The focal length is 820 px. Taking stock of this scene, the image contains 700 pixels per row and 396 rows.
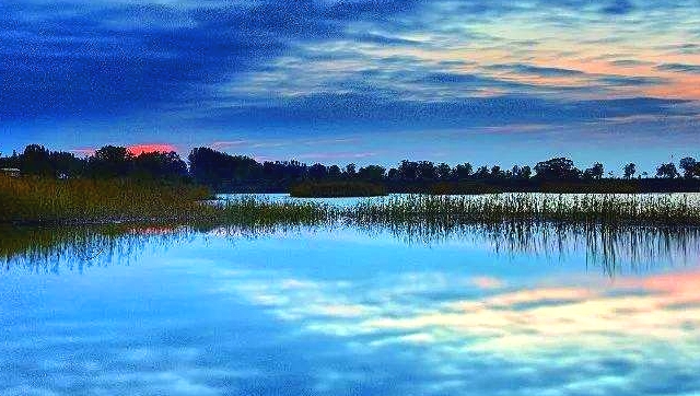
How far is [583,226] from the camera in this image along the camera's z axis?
64.9 feet

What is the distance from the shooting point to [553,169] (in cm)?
5628

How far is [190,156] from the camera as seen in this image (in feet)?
222

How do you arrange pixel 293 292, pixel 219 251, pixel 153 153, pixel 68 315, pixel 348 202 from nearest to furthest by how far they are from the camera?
pixel 68 315 < pixel 293 292 < pixel 219 251 < pixel 348 202 < pixel 153 153

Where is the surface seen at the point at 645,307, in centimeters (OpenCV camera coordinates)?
(305, 113, 848)

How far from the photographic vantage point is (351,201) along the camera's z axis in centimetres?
3988

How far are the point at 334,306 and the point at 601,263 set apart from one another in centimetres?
587

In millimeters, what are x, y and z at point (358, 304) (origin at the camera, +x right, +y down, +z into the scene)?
(86, 1122, 8656)

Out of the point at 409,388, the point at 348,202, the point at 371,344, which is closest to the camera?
the point at 409,388

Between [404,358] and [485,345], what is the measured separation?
858mm

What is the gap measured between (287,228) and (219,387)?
53.0 ft

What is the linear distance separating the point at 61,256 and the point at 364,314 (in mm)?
7048

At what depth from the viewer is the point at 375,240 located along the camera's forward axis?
1736cm

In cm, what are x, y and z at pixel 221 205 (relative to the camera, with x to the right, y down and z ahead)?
(-409, 23, 2620)

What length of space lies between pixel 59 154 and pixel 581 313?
50.2 m

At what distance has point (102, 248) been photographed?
573 inches

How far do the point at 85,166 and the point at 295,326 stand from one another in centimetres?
4860

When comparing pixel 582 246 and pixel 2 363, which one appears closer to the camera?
pixel 2 363

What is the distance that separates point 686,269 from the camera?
11898 millimetres

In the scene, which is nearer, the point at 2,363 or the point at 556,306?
the point at 2,363

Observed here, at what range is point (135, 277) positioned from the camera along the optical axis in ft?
36.2

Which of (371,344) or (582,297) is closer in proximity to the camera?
(371,344)

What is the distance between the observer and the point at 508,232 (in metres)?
19.0
